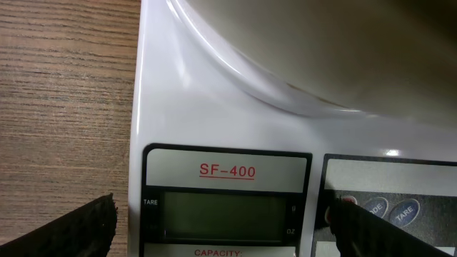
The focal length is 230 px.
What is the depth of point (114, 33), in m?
0.11
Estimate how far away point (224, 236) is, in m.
0.10
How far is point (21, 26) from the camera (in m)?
0.11
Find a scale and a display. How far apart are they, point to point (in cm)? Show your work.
Scale: pixel (237, 160), depth ≈ 9.3 cm
Display: pixel (203, 216), depth ≈ 9.5 cm
Offset in the image plane ≈ 2.7 cm
Depth offset = 9.5 - 9.3 = 0.2 cm
Straight-line distance = sqrt(offset in the image plane^2 + depth offset^2) = sqrt(2.7^2 + 0.2^2) = 2.7 cm
